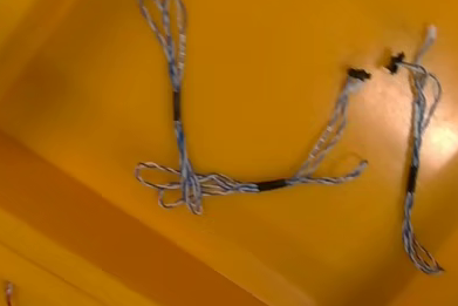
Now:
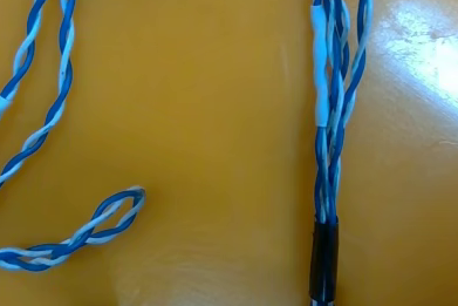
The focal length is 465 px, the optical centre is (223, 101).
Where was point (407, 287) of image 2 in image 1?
[433, 197]
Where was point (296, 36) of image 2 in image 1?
[409, 113]
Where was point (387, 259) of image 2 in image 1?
[427, 186]
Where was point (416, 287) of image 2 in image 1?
[436, 197]
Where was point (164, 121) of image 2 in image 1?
[369, 134]
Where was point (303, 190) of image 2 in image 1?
[405, 159]
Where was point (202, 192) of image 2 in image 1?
[375, 157]
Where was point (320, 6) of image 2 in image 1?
[418, 105]
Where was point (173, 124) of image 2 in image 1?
[371, 135]
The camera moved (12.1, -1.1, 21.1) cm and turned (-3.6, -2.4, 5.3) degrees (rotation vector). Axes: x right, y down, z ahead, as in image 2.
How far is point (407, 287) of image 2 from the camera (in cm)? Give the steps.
Same point in image 1: (433, 197)
Lens distortion: small
Corrected for the turn = (433, 197) rotated by (3.6, 2.4, -5.3) degrees = (461, 148)
Shift in y = 148 - 287 = -139 px
Pixels from centre = 148 - 101 = 47 px
Depth = (focal length * move down - pixels from centre * move ahead) / shift = (465 * (-1.1) - 47 * 21.1) / (-139) = (-511.5 - 991.7) / (-139) = -1503.2 / (-139) = 10.8 cm
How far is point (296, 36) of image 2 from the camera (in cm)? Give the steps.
Same point in image 1: (409, 113)
Lens distortion: small
Corrected for the turn = (409, 113) rotated by (3.6, 2.4, -5.3) degrees = (431, 65)
Shift in x = 431 - 296 = 135 px
Pixels from centre = 431 - 223 = 208 px
Depth = (focal length * move right - pixels from centre * move ahead) / shift = (465 * 12.1 - 208 * 21.1) / 135 = (5626.5 - 4388.8) / 135 = 1237.7 / 135 = 9.2 cm
